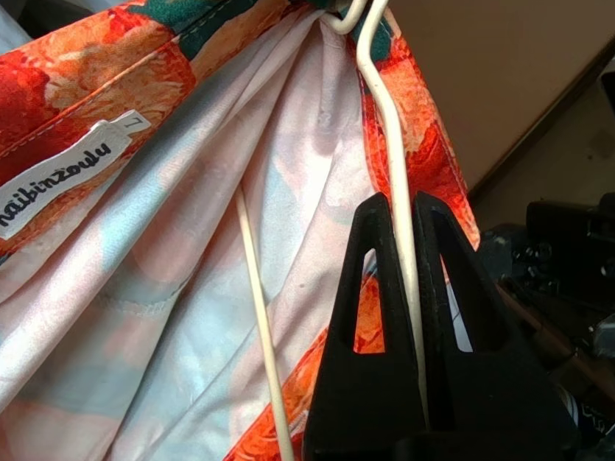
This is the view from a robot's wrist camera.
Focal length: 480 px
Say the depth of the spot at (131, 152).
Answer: The distance between the lens and the spot at (131, 152) is 14.4 cm.
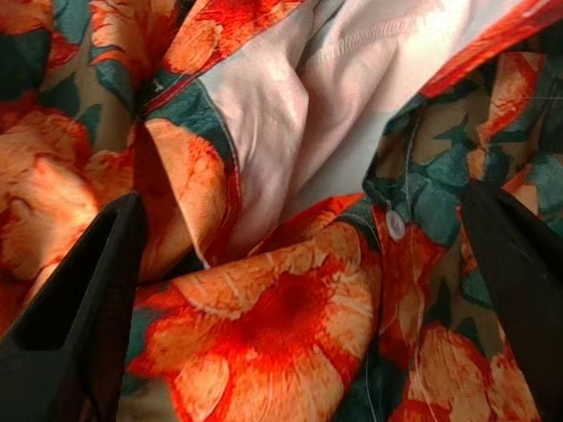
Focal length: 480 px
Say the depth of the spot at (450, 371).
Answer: The distance between the lens and the spot at (450, 371) is 20.7 cm.
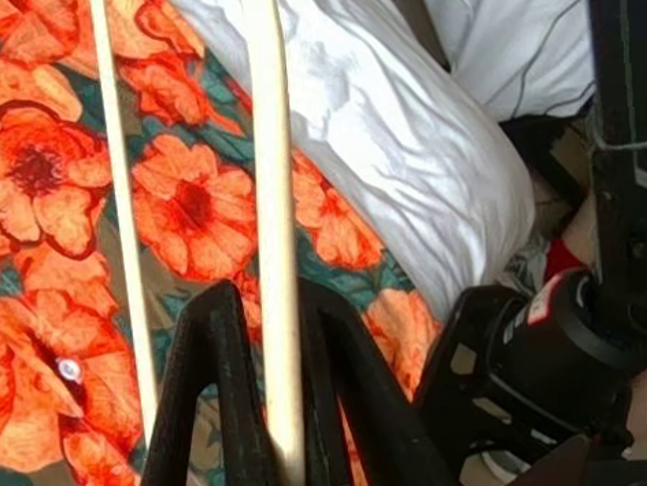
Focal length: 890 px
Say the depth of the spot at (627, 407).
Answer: The distance between the lens and the spot at (627, 407) is 66.8 cm.
